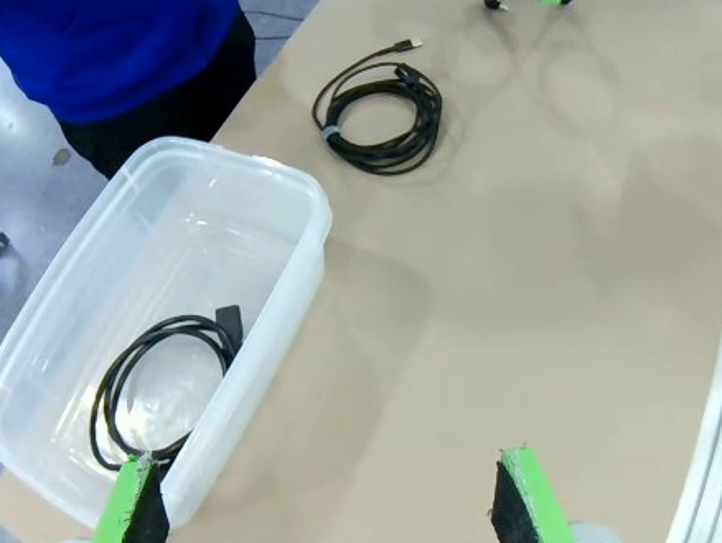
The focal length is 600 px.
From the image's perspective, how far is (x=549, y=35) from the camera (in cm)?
72.6

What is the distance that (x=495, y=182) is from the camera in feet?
2.030

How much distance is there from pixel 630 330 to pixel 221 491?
40.3 centimetres

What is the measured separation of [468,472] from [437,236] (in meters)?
0.233

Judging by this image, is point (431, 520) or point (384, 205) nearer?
point (431, 520)

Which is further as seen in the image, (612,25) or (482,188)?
(612,25)

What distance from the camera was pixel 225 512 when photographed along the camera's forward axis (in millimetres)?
481

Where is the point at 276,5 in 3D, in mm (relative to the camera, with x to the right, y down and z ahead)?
(-328, -1072, 2232)

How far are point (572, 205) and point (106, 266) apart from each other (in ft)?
1.550

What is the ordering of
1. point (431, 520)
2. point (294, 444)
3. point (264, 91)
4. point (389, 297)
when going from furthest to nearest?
point (264, 91) → point (389, 297) → point (294, 444) → point (431, 520)

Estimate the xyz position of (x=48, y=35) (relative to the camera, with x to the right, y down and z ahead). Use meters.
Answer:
(-0.387, -0.305, 0.643)

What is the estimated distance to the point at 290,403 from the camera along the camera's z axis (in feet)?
1.720

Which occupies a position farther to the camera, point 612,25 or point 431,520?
point 612,25

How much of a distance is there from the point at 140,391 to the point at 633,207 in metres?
0.534

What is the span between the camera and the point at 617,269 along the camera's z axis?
556 millimetres

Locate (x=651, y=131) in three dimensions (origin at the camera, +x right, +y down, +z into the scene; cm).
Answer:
(34.2, -16.8, 63.6)

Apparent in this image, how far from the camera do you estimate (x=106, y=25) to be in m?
0.677

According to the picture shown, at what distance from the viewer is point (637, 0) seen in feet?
2.483

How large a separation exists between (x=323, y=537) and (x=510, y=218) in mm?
355

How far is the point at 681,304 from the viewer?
1.739 feet

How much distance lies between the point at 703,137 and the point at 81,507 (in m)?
0.741

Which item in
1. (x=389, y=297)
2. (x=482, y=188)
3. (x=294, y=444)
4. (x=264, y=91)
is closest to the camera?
(x=294, y=444)

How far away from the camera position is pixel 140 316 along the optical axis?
0.571m
